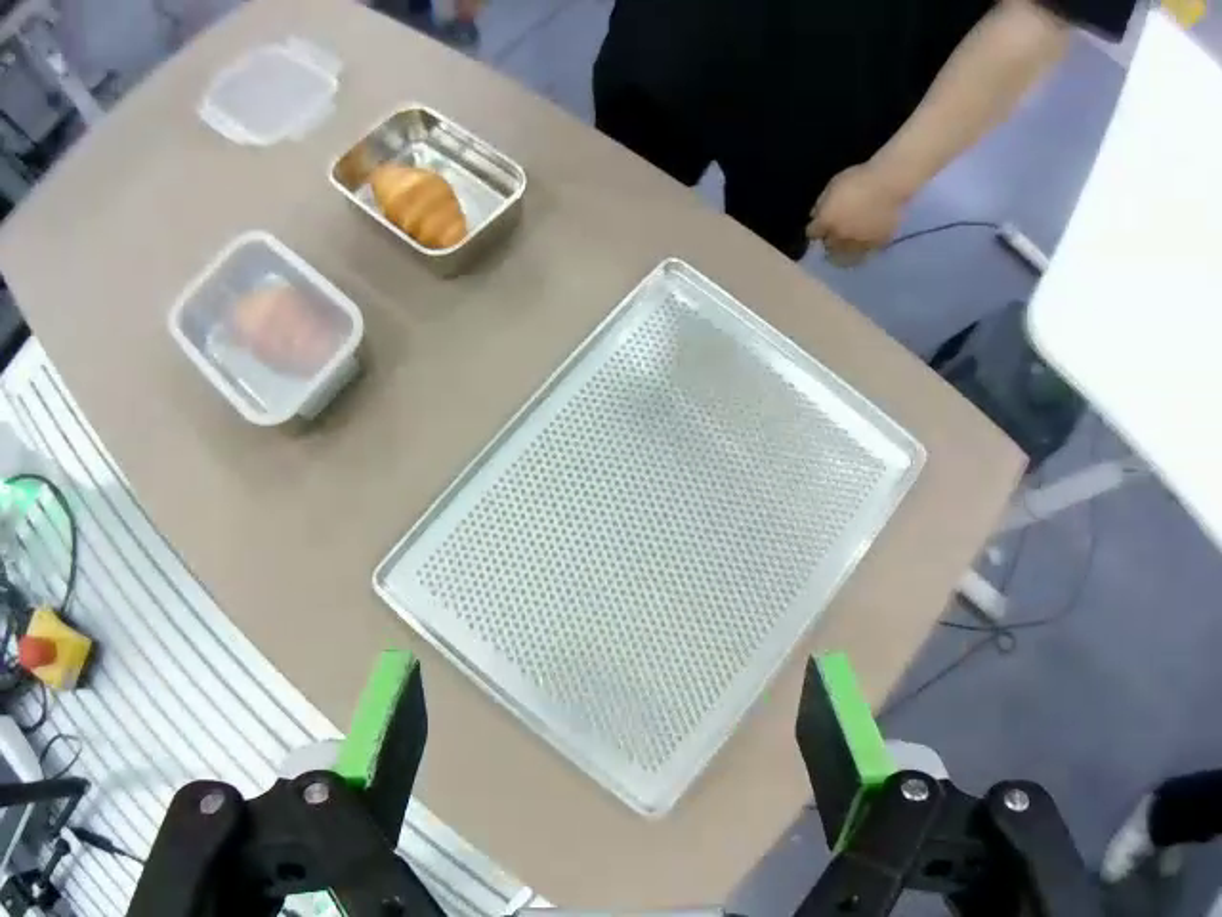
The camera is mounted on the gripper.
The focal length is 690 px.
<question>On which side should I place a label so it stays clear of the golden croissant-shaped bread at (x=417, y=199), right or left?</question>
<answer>right</answer>
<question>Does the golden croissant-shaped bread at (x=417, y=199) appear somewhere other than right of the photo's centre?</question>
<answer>yes</answer>
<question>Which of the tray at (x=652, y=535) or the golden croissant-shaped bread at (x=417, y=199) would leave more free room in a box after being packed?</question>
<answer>the golden croissant-shaped bread</answer>
